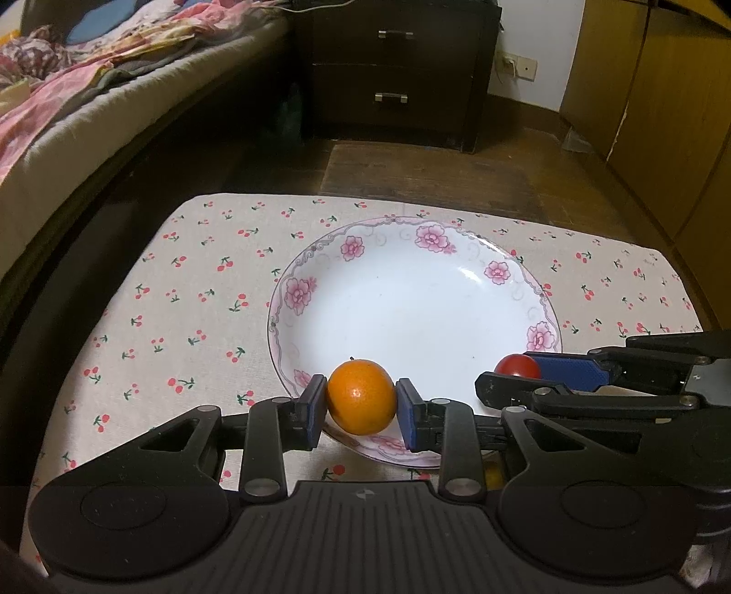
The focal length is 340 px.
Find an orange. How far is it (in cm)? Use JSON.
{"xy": [361, 392], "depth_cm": 13.8}
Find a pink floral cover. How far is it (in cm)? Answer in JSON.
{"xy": [178, 341], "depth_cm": 21.9}
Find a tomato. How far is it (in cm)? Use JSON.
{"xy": [521, 366], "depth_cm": 16.3}
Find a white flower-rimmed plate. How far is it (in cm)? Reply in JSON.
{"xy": [425, 299], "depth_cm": 24.5}
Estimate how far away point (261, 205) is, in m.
0.317
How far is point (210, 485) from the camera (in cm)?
5.7
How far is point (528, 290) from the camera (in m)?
0.224
